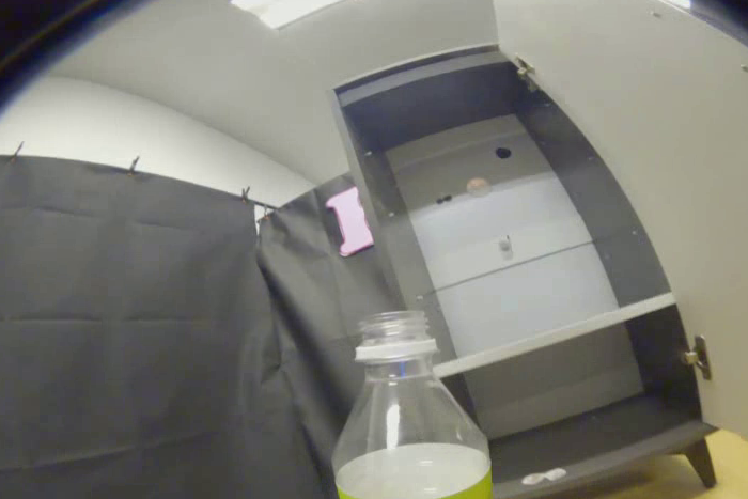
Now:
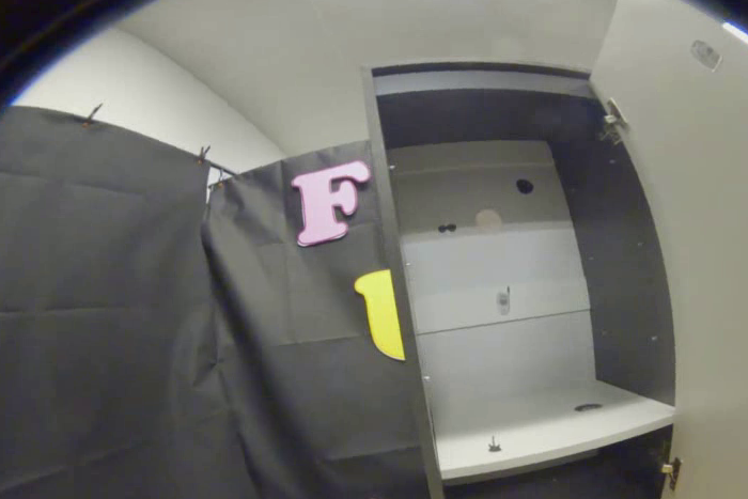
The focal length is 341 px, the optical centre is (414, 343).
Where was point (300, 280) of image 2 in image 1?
[347, 284]
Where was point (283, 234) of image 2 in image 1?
[327, 249]
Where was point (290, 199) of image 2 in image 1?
[327, 219]
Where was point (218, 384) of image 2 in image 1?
[282, 381]
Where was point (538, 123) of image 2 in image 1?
[491, 98]
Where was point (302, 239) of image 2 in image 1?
[344, 250]
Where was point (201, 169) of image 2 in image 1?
[246, 207]
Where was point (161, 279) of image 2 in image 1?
[225, 295]
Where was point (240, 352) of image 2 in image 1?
[302, 351]
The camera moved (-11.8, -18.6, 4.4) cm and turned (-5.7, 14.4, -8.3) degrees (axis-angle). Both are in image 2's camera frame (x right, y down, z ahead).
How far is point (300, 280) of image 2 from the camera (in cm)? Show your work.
Match in image 1: (347, 284)
Lens distortion: too large to triangulate
Depth by eye ≈ 102.5 cm
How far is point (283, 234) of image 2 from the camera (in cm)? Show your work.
Match in image 1: (327, 249)
Lens distortion: too large to triangulate
Depth by eye ≈ 104.8 cm
